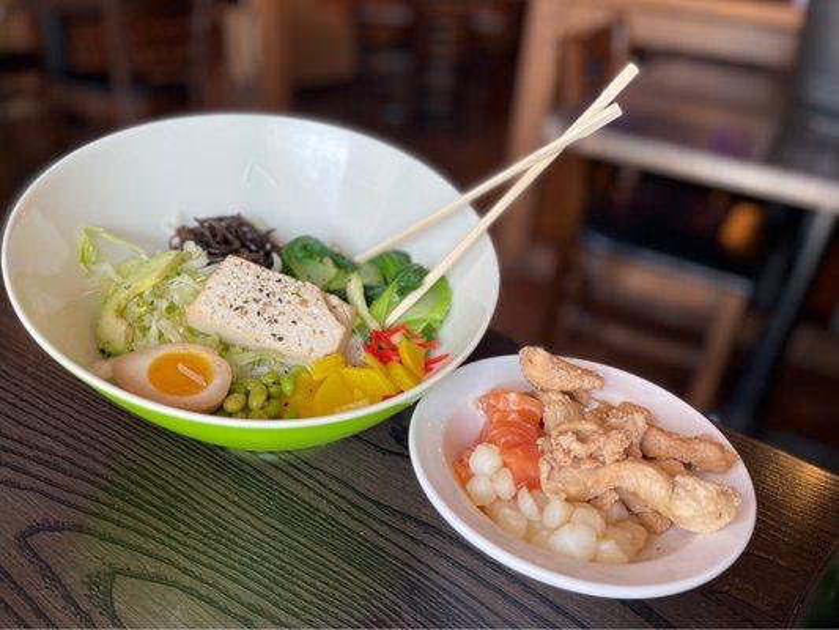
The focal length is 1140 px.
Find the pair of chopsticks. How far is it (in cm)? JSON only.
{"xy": [510, 196], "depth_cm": 52.3}
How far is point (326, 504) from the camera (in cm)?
49.0
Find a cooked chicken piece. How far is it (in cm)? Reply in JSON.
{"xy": [649, 489], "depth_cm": 46.0}
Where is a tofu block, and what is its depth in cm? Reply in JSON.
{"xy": [271, 312], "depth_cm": 53.1}
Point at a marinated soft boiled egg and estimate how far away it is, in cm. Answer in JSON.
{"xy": [173, 375], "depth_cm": 50.6}
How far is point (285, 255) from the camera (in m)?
0.596
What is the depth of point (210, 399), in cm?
49.8
